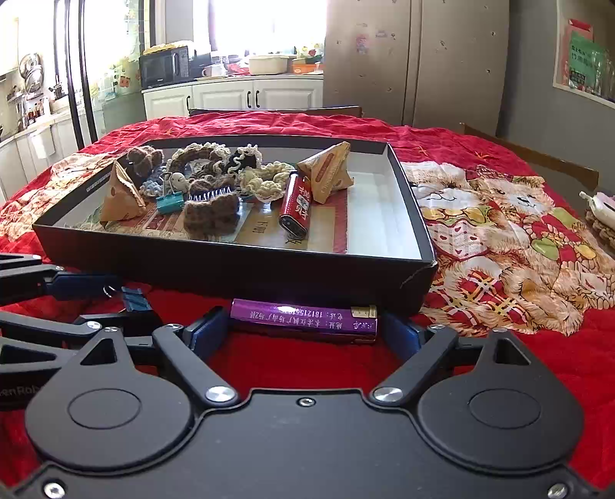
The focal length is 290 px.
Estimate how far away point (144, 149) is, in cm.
27.1
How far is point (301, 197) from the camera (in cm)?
23.5
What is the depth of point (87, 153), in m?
0.45
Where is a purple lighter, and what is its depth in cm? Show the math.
Location: (304, 321)
Endpoints: (231, 317), (376, 324)
Apparent size = sqrt((376 - 231)^2 + (324 - 317)^2) = 145 px
True size: about 7.6 cm
Distance = focal length * true size / apparent size = 290 * 7.6 / 145 = 15.2 cm
